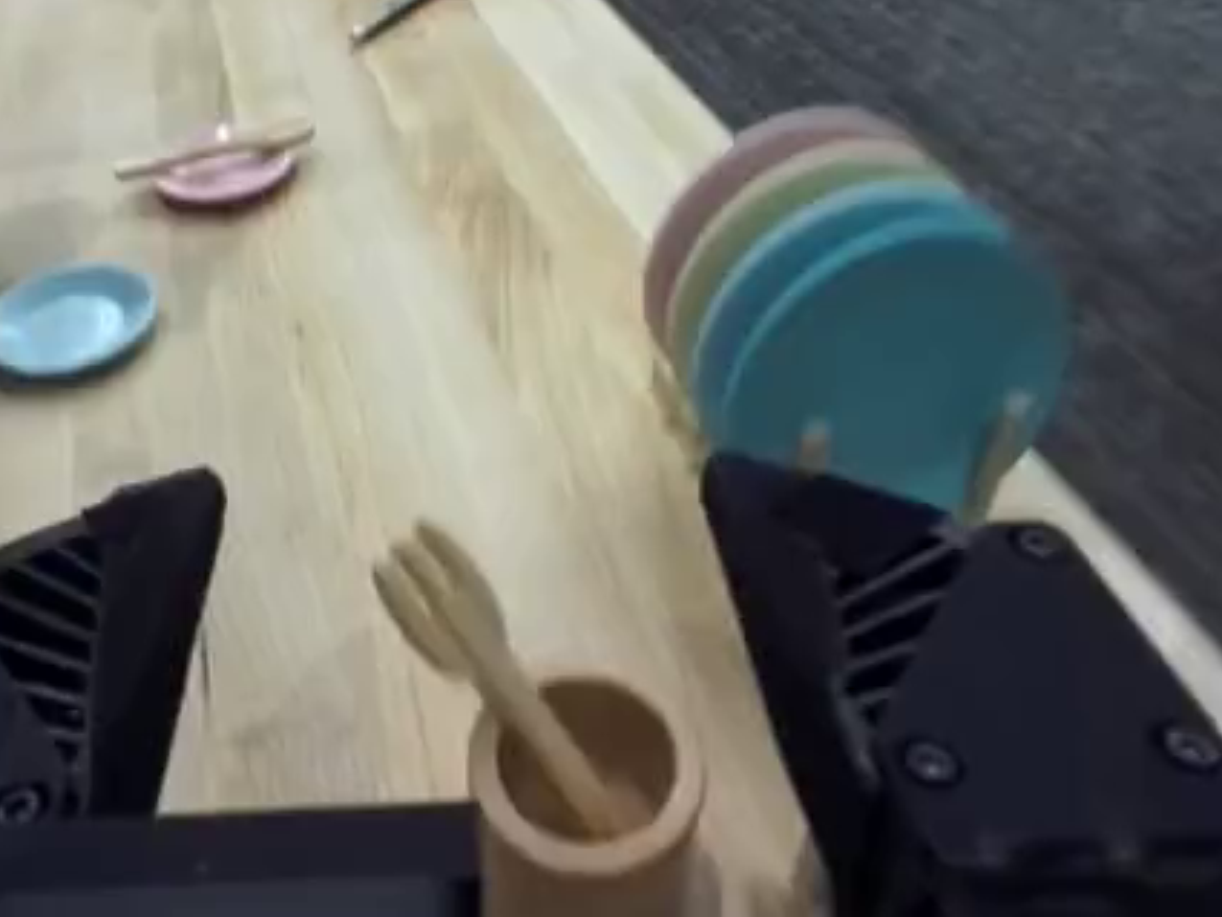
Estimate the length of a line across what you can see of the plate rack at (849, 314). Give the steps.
True span: about 13.4 cm
Edge pixels: (650, 248), (1068, 355)
Span in the image = sqrt((1068 - 650)^2 + (355 - 248)^2) = 431 px
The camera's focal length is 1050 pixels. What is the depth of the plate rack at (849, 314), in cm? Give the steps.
Distance from the camera = focal length * true span / span in the image = 1050 * 13.4 / 431 = 32.6 cm
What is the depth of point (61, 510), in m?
0.402
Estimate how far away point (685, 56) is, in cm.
259.5
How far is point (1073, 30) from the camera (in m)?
2.579
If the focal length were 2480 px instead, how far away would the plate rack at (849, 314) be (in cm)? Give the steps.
Distance from the camera = focal length * true span / span in the image = 2480 * 13.4 / 431 = 77.1 cm
